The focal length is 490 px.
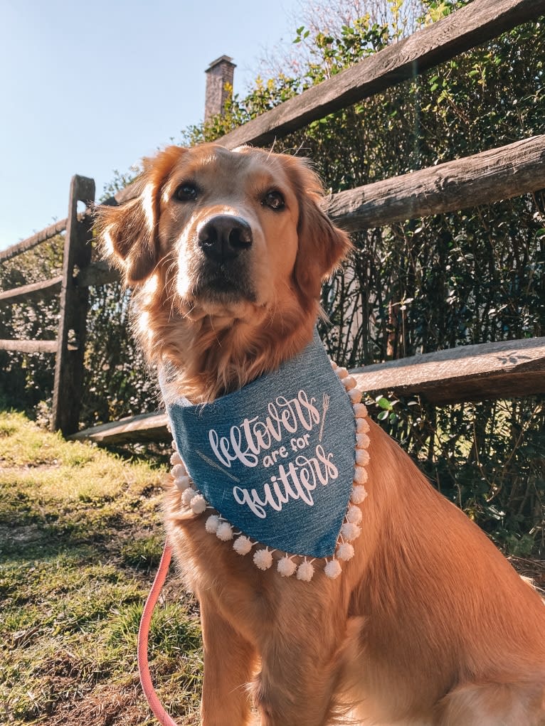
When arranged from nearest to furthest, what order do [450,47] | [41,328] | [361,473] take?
1. [361,473]
2. [450,47]
3. [41,328]

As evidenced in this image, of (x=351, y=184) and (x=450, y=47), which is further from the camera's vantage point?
(x=351, y=184)

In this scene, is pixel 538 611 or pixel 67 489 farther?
pixel 67 489

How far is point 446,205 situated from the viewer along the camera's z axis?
225 centimetres

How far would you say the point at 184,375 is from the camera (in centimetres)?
184

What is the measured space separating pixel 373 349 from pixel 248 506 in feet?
6.95

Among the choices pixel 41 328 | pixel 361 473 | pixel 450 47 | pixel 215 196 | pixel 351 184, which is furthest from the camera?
pixel 41 328

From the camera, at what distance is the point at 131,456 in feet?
14.9

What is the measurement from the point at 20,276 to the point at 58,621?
6908 millimetres

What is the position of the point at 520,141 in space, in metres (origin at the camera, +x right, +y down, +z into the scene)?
(1.01, -0.91, 2.02)

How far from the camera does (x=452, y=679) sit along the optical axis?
1.45 meters

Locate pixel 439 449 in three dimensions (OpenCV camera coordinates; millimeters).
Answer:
(1010, 526, 2986)

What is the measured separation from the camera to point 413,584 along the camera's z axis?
1525mm

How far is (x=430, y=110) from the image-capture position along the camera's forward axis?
2975mm

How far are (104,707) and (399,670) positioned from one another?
3.57 feet

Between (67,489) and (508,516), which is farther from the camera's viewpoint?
(67,489)

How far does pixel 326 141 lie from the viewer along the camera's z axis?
360 cm

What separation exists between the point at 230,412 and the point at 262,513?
33 cm

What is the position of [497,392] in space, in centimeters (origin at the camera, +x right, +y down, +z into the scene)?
(101, 13, 221)

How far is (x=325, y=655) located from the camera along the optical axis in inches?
55.0

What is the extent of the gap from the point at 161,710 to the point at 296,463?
0.91m

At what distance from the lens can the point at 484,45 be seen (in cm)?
273

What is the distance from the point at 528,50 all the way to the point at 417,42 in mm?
643
